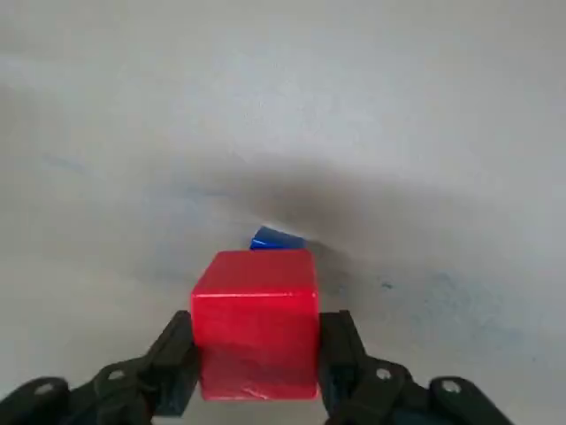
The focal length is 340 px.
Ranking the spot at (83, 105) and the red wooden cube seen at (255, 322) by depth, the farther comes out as the spot at (83, 105).
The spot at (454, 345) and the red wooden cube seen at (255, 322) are 0.186 metres apart.
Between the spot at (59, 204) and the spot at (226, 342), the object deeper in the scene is the spot at (59, 204).
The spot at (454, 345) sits 0.239 metres from the camera.
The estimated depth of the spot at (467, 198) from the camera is 0.221 metres.
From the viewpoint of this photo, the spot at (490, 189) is 0.219 metres away.
